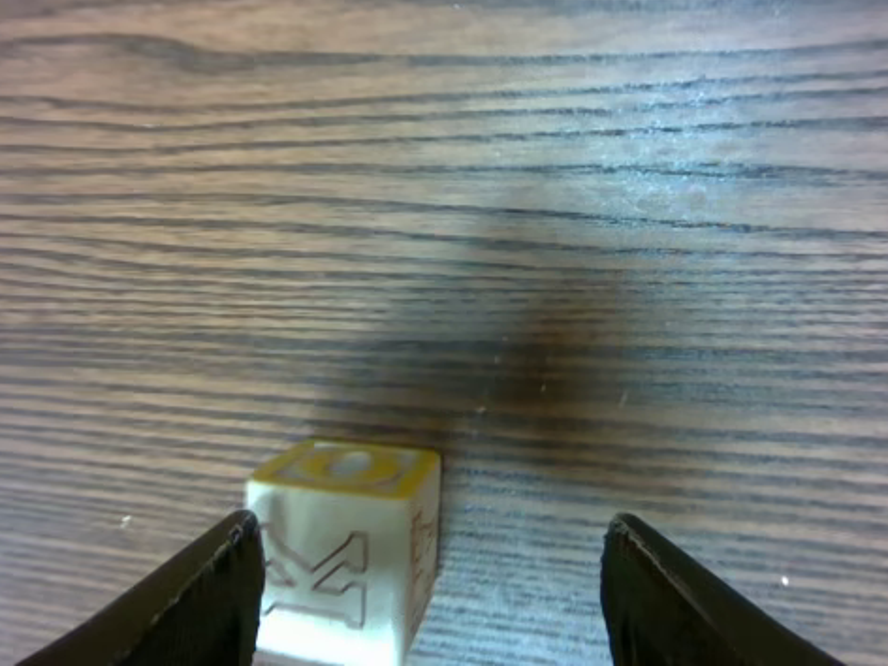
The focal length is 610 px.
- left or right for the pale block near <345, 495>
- Left
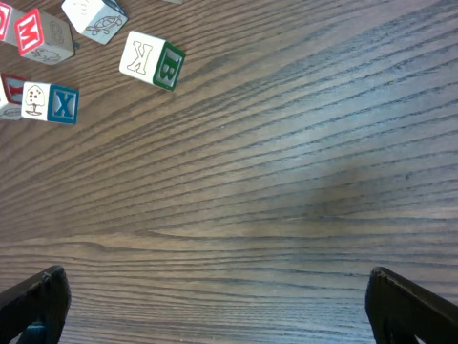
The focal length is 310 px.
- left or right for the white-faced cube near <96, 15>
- Left
